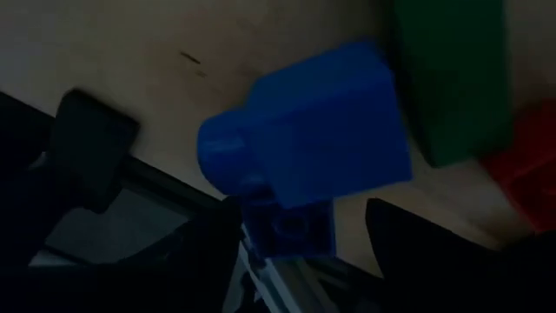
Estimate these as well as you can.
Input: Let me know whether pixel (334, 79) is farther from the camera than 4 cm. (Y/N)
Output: Y
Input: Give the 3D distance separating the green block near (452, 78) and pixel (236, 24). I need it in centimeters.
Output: 6.1
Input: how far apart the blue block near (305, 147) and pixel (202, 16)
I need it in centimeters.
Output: 5.0
